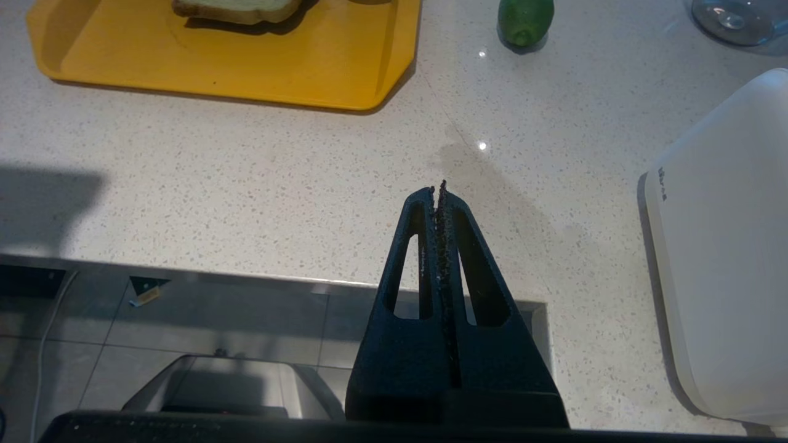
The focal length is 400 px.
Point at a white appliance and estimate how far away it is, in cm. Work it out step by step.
Pixel: (718, 177)
Endpoints: (716, 108), (716, 416)
Size in pixels = 416 − 108 = 308 px
Actual size ≈ 23.2 cm
Depth = focal length × actual size / size in pixels = 400 × 23.2 / 308 = 30.1 cm
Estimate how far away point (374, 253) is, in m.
0.36
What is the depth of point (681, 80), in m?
0.46
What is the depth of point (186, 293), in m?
1.15
